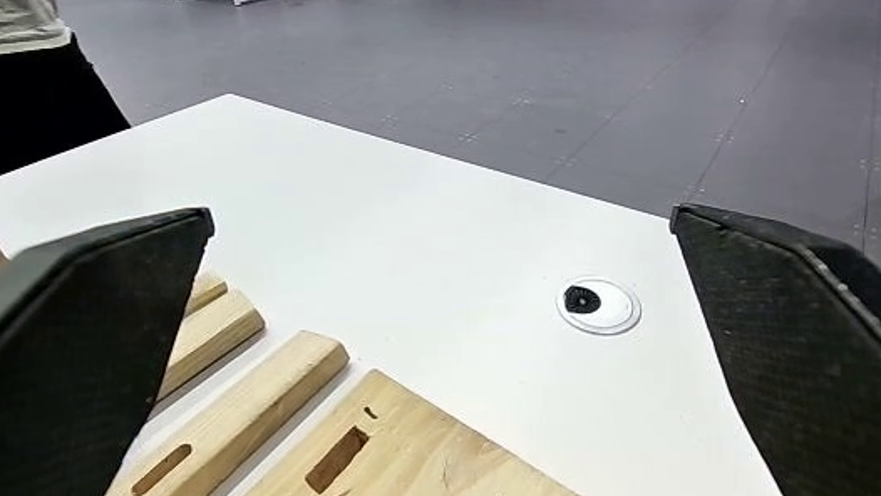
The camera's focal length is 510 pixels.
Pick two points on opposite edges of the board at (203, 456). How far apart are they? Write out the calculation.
True size ≈ 3.7 cm
Endpoints: (179, 430), (224, 478)
Size in the image = √((224 − 179)² + (478 − 430)²) = 66 px
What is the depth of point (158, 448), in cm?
28.0
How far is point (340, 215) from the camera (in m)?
0.505
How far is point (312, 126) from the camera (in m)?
0.710
